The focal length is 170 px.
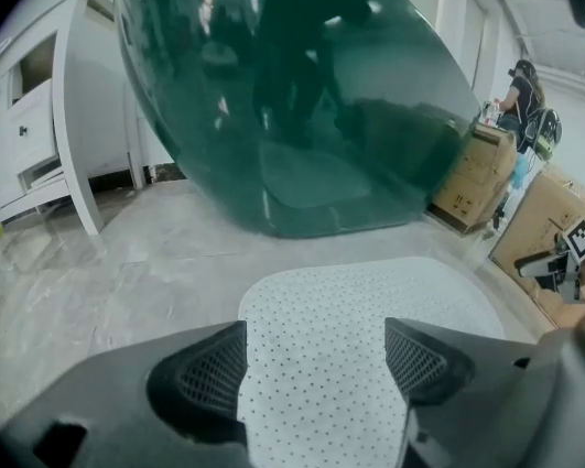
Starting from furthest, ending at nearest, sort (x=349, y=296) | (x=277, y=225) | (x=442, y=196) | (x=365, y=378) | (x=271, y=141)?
(x=442, y=196) > (x=277, y=225) > (x=349, y=296) > (x=271, y=141) > (x=365, y=378)

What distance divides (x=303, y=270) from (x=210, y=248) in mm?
232

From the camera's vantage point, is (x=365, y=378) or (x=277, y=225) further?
(x=277, y=225)

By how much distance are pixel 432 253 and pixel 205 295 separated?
0.66m

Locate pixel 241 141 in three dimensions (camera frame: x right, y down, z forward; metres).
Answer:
(-0.084, -0.148, 0.248)

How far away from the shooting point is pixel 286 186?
322 mm

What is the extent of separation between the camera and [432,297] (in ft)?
0.96

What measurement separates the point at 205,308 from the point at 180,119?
32.1 cm

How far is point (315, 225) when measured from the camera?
0.42 m

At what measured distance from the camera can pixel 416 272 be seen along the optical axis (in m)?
0.36

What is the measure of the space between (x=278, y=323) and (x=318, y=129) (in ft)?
1.07

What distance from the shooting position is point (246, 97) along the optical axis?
0.649ft

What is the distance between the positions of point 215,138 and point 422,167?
1.708 ft

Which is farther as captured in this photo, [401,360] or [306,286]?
[306,286]

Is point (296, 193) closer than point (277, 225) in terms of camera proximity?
Yes

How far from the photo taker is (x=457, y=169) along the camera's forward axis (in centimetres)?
53.6

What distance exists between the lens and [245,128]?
0.23 meters

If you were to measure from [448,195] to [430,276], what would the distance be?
1.906ft

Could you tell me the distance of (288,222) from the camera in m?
0.40

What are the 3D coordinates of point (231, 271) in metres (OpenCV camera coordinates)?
(-0.129, 0.078, 0.342)

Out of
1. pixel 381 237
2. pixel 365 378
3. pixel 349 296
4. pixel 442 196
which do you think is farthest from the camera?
pixel 442 196

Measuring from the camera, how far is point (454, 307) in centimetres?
26.3

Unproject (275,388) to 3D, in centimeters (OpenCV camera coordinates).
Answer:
(-2.9, 20.2, 17.1)
